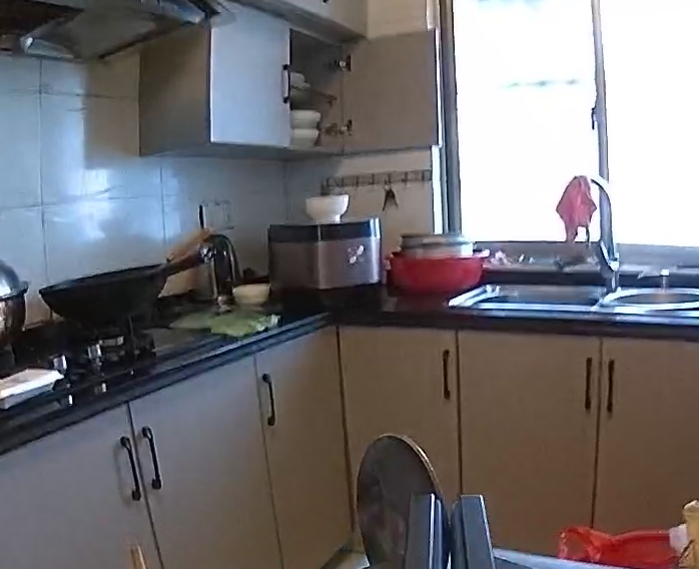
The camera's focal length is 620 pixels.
1. Range to pixel column 363, row 250? Measure in meters. Answer in JSON.
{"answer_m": 1.69}
2. Range to pixel column 411, row 226? Measure in meters. Answer in JSON.
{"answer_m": 2.18}
3. Range to pixel column 40, row 239? Measure in meters. Answer in JSON.
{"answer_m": 1.47}
4. Range to pixel column 655, row 240? Measure in meters. Answer in JSON.
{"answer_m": 1.84}
5. Range to pixel column 612, row 559? Measure in meters. Answer in JSON.
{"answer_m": 0.84}
